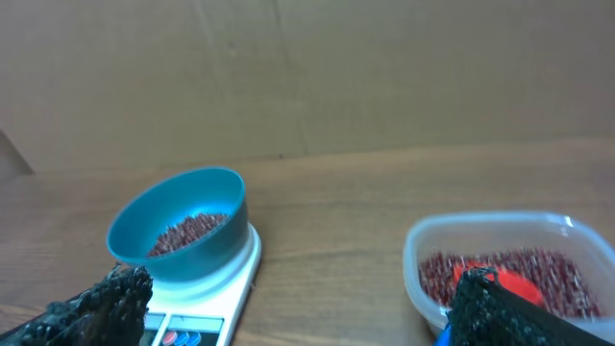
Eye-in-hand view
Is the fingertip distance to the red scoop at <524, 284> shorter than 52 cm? yes
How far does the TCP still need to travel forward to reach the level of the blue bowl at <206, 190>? 32.8 cm
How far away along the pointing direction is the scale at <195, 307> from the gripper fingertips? 18.1 cm
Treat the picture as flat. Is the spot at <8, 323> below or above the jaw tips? below
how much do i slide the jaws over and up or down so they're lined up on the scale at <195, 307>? left by 12.4 cm, then down by 21.2 cm
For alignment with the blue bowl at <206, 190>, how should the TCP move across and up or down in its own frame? left by 14.6 cm, then down by 14.3 cm
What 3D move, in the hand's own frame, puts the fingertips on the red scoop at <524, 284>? right by 19.3 cm, then down by 13.3 cm, then forward by 13.7 cm
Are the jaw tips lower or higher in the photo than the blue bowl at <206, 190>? lower
